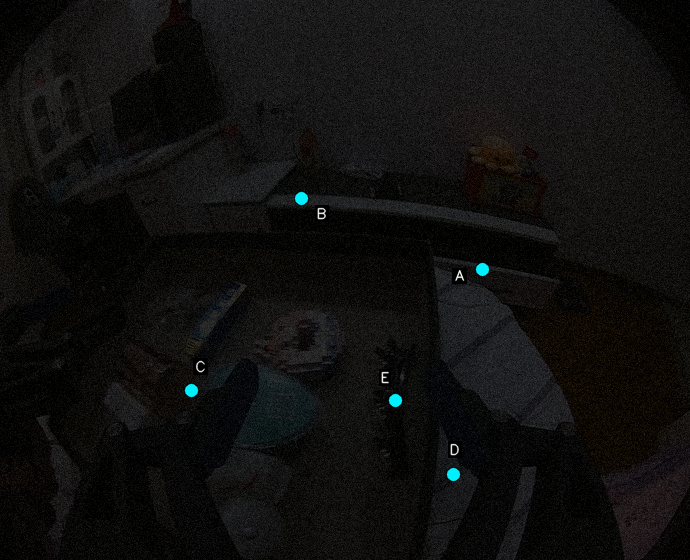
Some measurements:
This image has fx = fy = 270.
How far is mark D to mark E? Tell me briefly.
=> It comes to 6.6 centimetres.
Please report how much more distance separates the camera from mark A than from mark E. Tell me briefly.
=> By about 73.4 centimetres.
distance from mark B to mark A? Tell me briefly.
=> It's about 74.4 centimetres.
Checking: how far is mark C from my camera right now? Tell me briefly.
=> The camera is 16.7 centimetres from mark C.
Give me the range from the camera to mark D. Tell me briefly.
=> Approximately 12.9 centimetres.
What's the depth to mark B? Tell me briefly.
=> Depth: 98.4 centimetres.
